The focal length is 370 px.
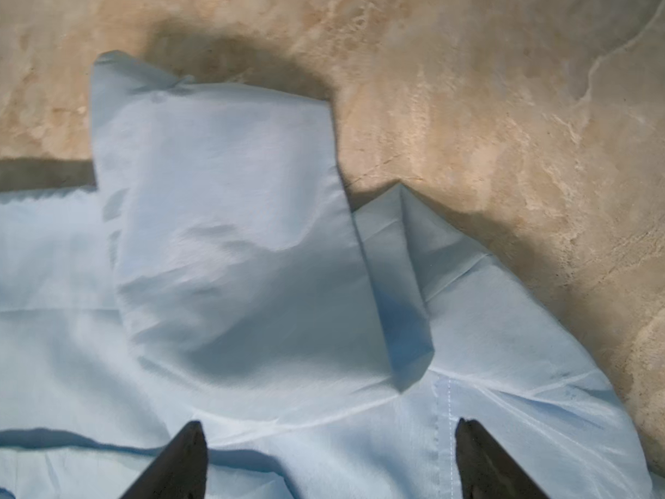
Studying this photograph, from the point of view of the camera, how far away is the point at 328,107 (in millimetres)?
233

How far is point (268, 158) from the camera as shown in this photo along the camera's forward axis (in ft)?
0.735

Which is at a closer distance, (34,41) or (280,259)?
(280,259)

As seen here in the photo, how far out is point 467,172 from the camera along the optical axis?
22.3 cm

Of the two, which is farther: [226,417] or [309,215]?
[309,215]

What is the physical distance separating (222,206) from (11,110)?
24.2 centimetres

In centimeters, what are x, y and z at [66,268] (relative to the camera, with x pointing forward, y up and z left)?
(30.3, -1.4, 22.1)

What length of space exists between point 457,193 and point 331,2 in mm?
141

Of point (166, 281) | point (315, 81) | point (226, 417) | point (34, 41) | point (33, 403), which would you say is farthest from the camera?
point (33, 403)

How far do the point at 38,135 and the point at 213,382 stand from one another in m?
0.266

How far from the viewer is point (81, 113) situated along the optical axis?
28.7cm

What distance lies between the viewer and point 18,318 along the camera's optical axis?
0.322 m

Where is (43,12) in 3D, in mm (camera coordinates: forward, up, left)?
(288, 181, 236)

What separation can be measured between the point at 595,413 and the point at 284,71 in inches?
10.17

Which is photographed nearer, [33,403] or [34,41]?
[34,41]

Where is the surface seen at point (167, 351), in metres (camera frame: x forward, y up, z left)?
(0.201, -0.052, 0.090)

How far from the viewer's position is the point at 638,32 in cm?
19.5

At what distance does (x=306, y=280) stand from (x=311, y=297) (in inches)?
0.50

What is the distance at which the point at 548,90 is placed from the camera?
0.683 feet

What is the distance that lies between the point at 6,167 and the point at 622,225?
460 mm

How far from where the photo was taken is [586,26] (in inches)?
7.88

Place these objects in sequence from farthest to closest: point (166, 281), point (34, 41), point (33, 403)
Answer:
point (33, 403)
point (34, 41)
point (166, 281)

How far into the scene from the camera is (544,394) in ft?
0.630
